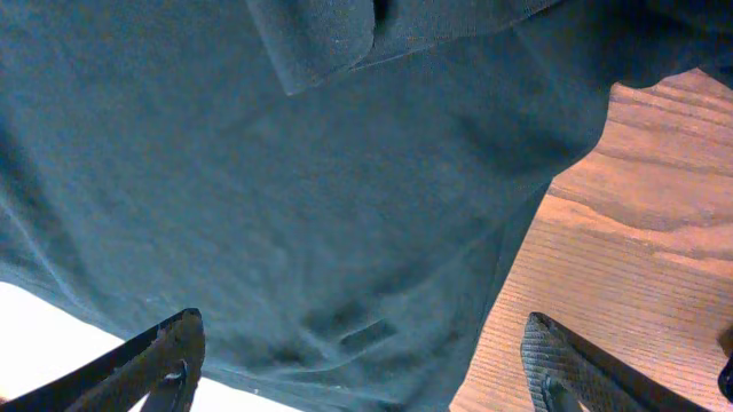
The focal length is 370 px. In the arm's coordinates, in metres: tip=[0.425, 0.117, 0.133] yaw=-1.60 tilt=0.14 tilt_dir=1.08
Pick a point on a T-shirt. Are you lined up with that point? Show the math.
T-shirt: at (286, 196)
Spot straight below the gripper: (393, 177)
Gap right in the picture ≈ -0.069 m
Gap up in the picture ≈ -0.016 m
Picture right, in the arm's axes = (cos(yaw), sin(yaw)) = (cos(-1.60), sin(-1.60)) = (-0.029, -1.000)
Picture up, in the arm's axes = (-sin(yaw), cos(yaw)) = (1.000, -0.029)
Move = gap right * picture right + gap up * picture up = -0.069 * (-0.029, -1.000) + (-0.016) * (1.000, -0.029) = (-0.014, 0.069) m
Goal = tip + move = (0.425, 0.117) + (-0.014, 0.069) = (0.411, 0.186) m
Length of the move = sqrt((-0.014)^2 + 0.069^2) = 0.070 m
Lined up (within 0.02 m)? 0.070 >= 0.02, so no
